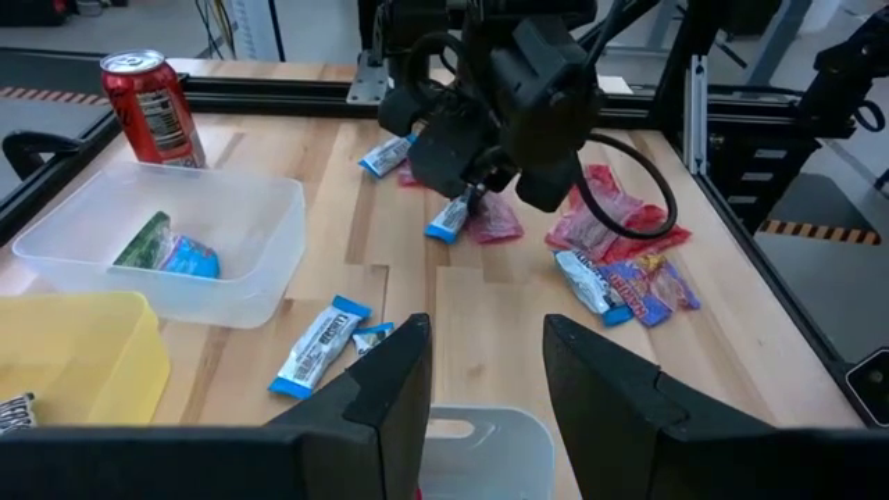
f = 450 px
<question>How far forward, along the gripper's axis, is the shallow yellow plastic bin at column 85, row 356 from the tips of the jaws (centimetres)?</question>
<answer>Approx. 18.8 centimetres.</answer>
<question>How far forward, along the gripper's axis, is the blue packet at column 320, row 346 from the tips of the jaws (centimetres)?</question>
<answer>Approx. 19.9 centimetres.</answer>
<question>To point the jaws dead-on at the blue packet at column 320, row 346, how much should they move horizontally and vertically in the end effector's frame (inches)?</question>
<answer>Left: 4.2 inches, down: 5.0 inches.</answer>
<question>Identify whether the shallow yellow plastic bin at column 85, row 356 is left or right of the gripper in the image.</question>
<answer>Left.</answer>
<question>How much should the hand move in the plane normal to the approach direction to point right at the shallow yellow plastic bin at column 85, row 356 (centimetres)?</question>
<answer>Left: 28.1 centimetres, down: 12.9 centimetres.</answer>
